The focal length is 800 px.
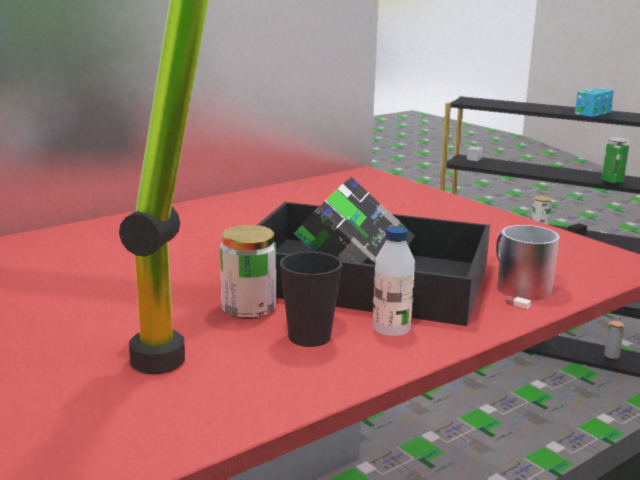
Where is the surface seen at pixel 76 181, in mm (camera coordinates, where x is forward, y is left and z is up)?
(1563, 477, 115)

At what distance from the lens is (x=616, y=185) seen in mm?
2683

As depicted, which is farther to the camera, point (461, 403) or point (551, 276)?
point (461, 403)

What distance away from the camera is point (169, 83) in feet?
2.964

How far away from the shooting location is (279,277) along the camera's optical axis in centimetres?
124.9

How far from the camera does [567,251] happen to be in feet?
4.872

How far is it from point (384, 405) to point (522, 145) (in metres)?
5.480

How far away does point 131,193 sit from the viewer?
1.644 m

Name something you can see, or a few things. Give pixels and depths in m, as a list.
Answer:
- box (349, 225): 1.260 m
- mug (526, 261): 1.251 m

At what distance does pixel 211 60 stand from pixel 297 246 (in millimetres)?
473

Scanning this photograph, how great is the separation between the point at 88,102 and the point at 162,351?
697mm

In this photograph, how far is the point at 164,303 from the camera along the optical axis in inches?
40.04

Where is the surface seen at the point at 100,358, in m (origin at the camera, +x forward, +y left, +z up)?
(1.068, 0.294, -0.159)

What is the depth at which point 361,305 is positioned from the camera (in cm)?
122.2

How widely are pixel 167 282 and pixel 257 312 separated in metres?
0.204

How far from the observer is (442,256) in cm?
142.6

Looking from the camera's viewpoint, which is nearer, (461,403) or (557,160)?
(461,403)

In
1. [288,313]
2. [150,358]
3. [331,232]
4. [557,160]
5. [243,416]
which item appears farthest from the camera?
[557,160]
